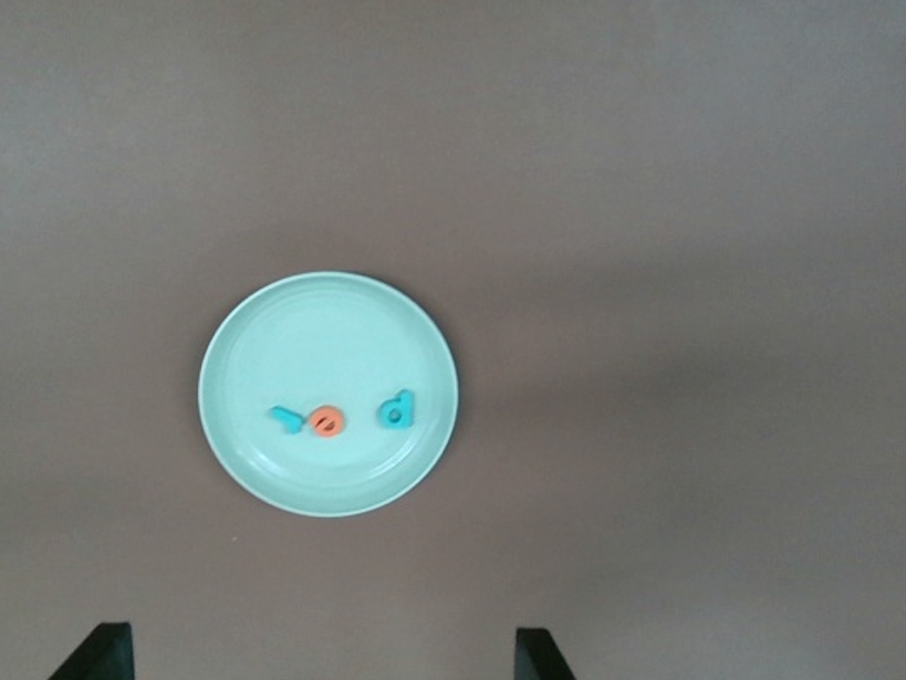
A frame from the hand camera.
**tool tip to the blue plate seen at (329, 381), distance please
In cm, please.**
Roughly 36.6 centimeters

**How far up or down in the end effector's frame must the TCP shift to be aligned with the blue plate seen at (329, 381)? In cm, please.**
3.7 centimeters up

